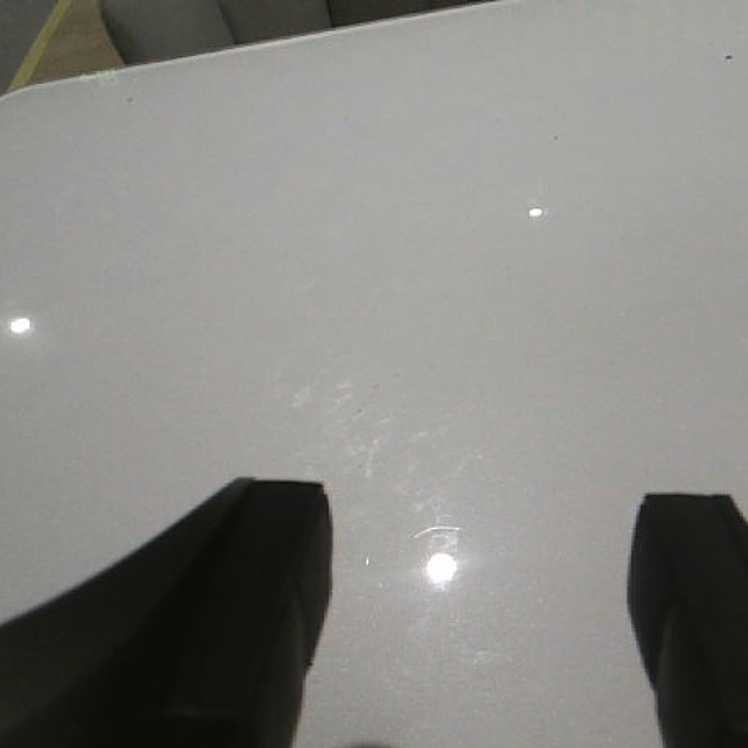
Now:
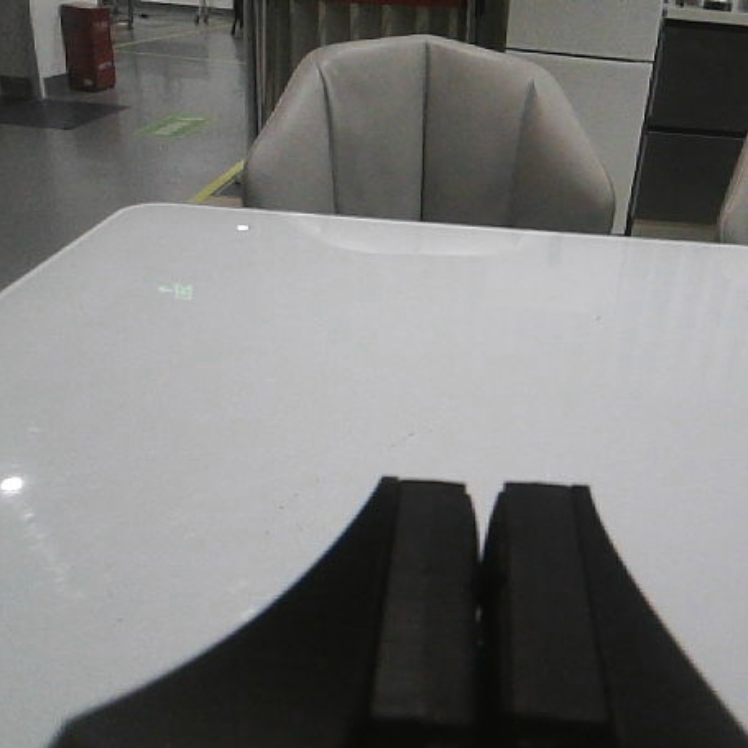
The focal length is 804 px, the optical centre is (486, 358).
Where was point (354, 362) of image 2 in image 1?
[300, 287]
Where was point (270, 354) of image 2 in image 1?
[205, 298]
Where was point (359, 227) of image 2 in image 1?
[261, 61]
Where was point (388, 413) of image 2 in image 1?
[352, 355]
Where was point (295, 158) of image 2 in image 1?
out of view
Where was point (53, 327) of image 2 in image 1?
out of view
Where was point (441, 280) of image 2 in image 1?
[372, 124]
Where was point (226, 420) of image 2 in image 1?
[180, 414]
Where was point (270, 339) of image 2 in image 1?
[200, 276]
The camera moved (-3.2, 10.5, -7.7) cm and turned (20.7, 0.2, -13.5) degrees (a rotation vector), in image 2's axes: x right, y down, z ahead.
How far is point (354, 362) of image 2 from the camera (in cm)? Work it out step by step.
In image 1: (300, 287)
Lens distortion: small
Without the rotation = (300, 287) rotated by (-20.7, -0.2, 13.5) degrees = (280, 536)
Disparity in y = 536 − 362 = 174 px
Pixels from centre = 536 − 358 = 178 px
Depth = (focal length × move down − pixels from centre × move ahead) / disparity = (804 × 10.5 − 178 × (-7.7)) / 174 = (8442 − (-1370.6)) / 174 = 9812.6 / 174 = 56.4 cm
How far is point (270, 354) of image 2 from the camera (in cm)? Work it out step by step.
In image 1: (205, 298)
Lens distortion: small
Without the rotation = (205, 298) rotated by (-20.7, -0.2, 13.5) degrees = (182, 524)
Disparity in y = 524 − 354 = 170 px
Pixels from centre = 524 − 358 = 166 px
Depth = (focal length × move down − pixels from centre × move ahead) / disparity = (804 × 10.5 − 166 × (-7.7)) / 170 = (8442 − (-1278.2)) / 170 = 9720.2 / 170 = 57.2 cm
